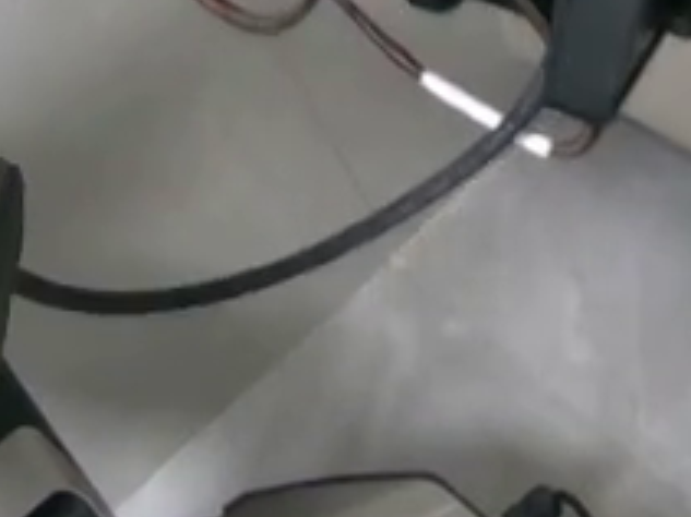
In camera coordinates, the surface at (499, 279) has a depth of 106.9 centimetres.
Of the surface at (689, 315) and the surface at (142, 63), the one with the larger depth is the surface at (689, 315).
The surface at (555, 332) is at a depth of 101.4 centimetres.
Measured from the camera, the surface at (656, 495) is 89.5 centimetres away.
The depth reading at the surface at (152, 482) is 109.3 centimetres.
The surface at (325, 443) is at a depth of 103.9 centimetres.
